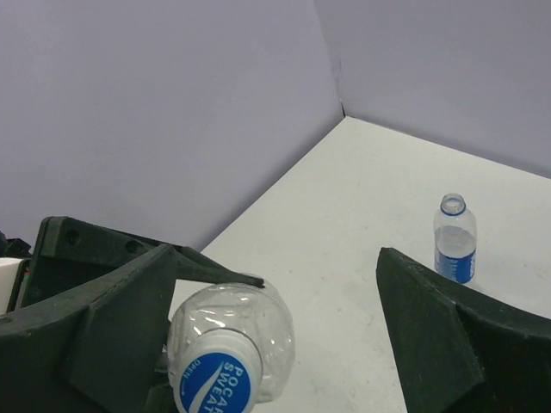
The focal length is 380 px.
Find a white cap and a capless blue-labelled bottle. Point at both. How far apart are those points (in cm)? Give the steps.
White cap: pixel (216, 385), depth ≈ 12.6 cm
Capless blue-labelled bottle: pixel (454, 223), depth ≈ 49.2 cm
Gap in the image plane ≈ 25.1 cm
Depth gap = 49.2 - 12.6 = 36.6 cm
Distance = sqrt(gap in the image plane^2 + depth gap^2) = sqrt(25.1^2 + 36.6^2) = 44.4 cm
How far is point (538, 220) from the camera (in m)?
0.671
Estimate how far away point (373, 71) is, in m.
0.867
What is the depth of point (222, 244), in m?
0.883
